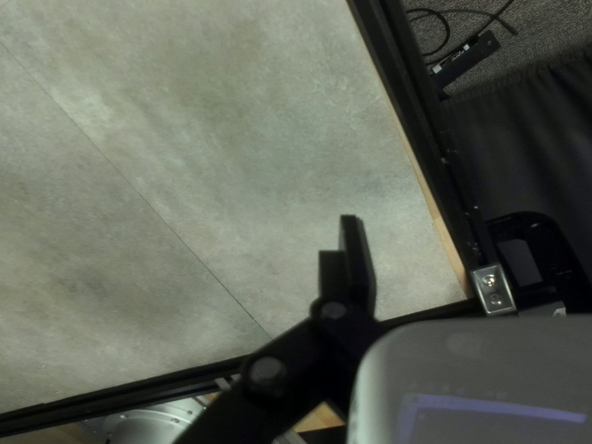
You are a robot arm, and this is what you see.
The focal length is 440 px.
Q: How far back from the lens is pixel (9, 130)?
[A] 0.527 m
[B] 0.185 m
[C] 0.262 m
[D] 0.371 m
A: [C] 0.262 m
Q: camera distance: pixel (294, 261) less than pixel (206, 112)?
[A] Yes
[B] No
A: [B] No
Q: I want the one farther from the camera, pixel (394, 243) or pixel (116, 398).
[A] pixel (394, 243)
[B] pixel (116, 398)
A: [B] pixel (116, 398)
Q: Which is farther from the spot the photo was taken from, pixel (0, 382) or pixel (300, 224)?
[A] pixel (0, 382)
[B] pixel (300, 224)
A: [A] pixel (0, 382)
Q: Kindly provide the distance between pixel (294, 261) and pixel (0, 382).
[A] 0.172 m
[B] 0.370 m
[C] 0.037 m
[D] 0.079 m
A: [B] 0.370 m
